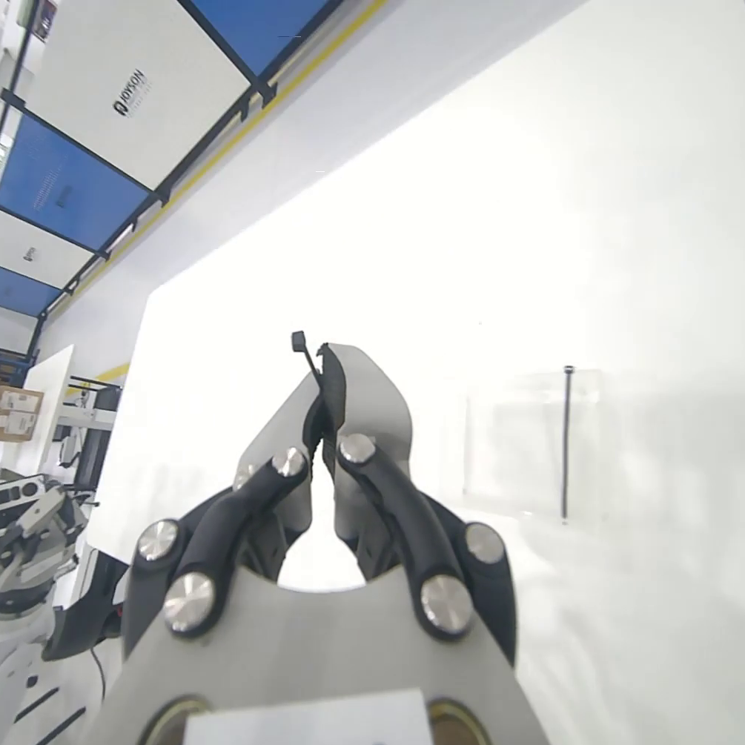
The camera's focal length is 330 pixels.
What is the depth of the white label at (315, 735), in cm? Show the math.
Actual size ≈ 3.3 cm
Edges: (184, 735), (431, 735)
Size in pixels = 431 - 184 = 247 px
Depth = focal length · actual size / size in pixels = 330 · 3.3 / 247 = 4.4 cm
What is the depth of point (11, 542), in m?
0.340
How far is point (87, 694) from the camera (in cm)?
159.1
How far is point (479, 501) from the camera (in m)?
0.255
